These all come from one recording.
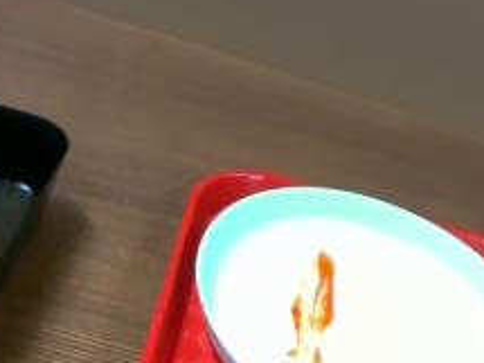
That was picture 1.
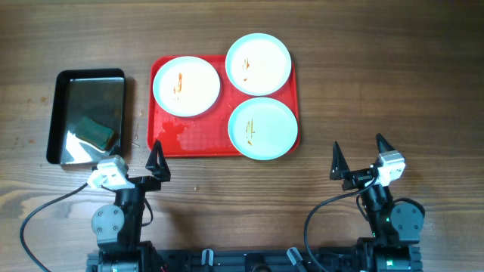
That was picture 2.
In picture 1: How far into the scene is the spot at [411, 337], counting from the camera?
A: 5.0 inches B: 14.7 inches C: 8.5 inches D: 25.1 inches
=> B
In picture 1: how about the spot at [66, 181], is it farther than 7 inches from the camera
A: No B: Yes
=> B
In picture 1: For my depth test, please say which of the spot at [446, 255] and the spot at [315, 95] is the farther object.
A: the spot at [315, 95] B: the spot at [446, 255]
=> A
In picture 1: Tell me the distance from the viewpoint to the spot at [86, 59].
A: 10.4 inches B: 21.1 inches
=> B
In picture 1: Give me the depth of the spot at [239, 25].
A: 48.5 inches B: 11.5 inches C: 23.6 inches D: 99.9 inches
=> C
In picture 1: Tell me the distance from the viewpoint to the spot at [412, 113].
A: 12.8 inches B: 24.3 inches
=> B
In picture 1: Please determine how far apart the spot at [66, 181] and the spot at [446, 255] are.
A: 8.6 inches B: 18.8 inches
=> A
